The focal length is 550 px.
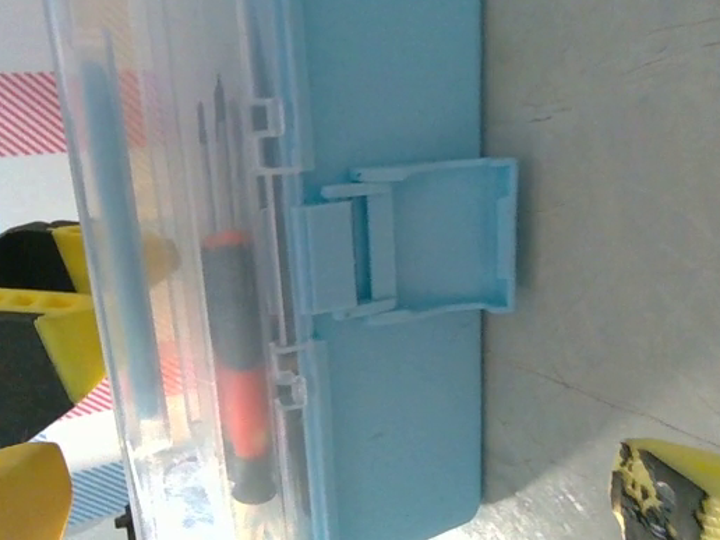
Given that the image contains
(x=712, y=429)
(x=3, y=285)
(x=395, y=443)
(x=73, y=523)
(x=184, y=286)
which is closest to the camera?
(x=712, y=429)

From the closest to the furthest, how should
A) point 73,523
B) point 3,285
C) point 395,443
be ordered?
point 395,443
point 3,285
point 73,523

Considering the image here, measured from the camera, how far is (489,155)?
18.7 cm

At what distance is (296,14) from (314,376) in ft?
0.330

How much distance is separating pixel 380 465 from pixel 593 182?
11.3cm

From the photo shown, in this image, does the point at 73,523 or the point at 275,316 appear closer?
the point at 275,316

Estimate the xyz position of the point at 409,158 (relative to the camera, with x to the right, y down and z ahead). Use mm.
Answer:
(15, -34, 167)

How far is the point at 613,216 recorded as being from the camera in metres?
0.145

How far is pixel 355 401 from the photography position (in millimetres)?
176

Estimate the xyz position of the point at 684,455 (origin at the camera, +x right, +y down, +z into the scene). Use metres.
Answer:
(0.048, 0.028, 0.084)

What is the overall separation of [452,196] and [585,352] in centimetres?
6.0

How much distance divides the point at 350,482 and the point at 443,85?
0.131 metres

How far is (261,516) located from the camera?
18.1cm

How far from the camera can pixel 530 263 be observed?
0.176 m

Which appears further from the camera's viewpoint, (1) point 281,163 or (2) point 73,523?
(2) point 73,523

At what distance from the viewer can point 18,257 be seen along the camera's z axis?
25.7 cm

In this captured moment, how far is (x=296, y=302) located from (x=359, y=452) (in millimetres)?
60

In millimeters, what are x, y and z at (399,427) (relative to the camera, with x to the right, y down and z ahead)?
(13, 54, 188)

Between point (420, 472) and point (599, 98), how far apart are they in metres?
0.135

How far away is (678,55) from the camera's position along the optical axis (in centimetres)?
12.3

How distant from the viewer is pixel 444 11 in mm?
166

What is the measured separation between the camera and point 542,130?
0.536 feet

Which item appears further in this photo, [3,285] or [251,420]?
[3,285]
